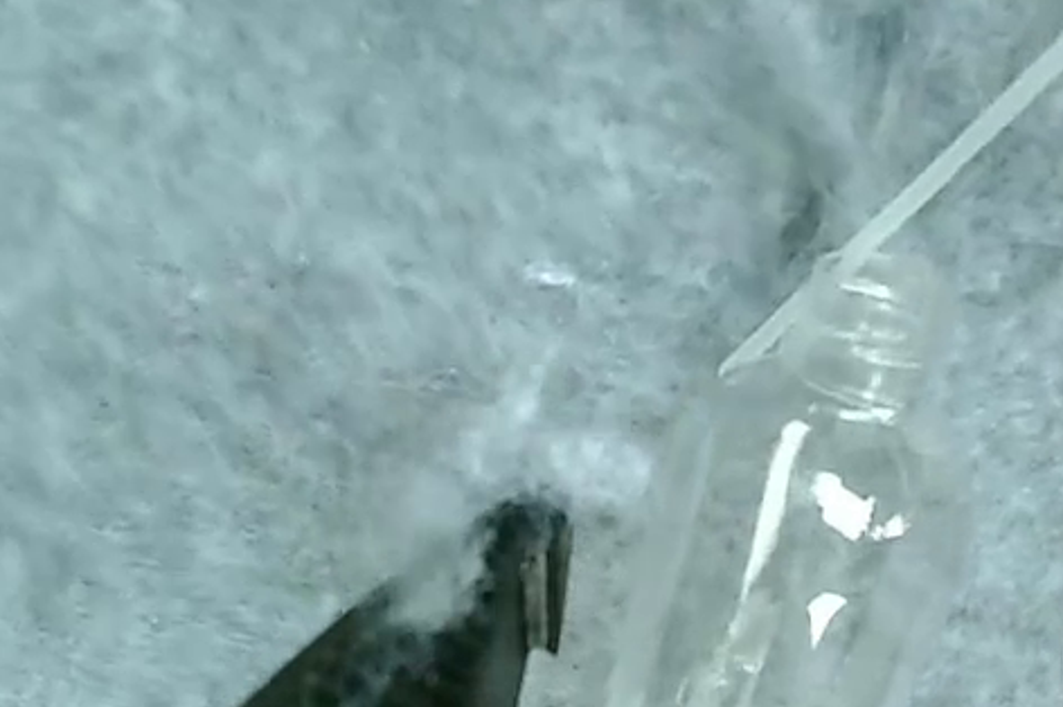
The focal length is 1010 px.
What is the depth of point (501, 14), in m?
0.131
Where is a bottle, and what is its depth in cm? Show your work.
Pixel: (802, 548)
Edges: (645, 542), (945, 607)
Apparent span = √((945 - 645)² + (607 - 542)²) = 307 px
Physical span ≈ 5.1 cm
Distance = focal length · physical span / apparent span = 1010 · 5.1 / 307 = 16.8 cm
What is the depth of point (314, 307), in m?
0.149
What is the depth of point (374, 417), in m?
0.157
